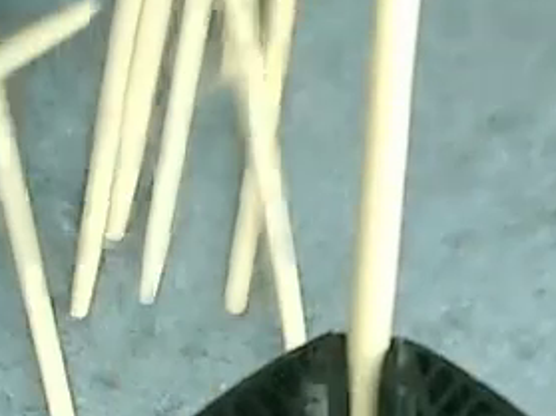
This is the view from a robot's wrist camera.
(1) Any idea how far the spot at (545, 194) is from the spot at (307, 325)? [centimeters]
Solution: 7.1
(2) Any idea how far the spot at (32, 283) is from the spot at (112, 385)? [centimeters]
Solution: 3.4
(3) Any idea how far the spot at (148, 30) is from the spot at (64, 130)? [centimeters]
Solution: 3.3
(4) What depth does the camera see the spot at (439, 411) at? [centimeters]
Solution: 11.2
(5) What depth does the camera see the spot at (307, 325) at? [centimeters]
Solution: 23.9
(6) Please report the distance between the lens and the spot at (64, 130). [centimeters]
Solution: 22.9
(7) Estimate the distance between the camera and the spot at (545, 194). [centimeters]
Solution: 22.1
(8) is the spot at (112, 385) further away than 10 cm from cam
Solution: Yes.
